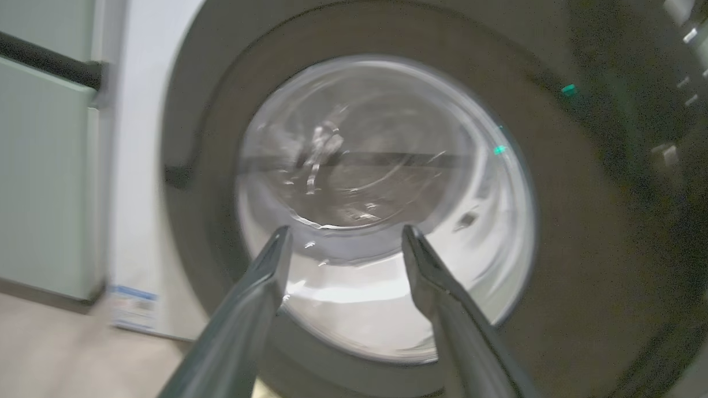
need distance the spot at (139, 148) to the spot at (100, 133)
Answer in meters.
0.049 m

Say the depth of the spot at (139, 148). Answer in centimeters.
32.3 cm

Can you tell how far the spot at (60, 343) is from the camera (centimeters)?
46.6 cm

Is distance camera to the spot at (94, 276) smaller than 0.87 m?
yes

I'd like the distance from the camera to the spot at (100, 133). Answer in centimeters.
31.6 cm

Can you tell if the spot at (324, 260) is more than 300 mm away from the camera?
yes

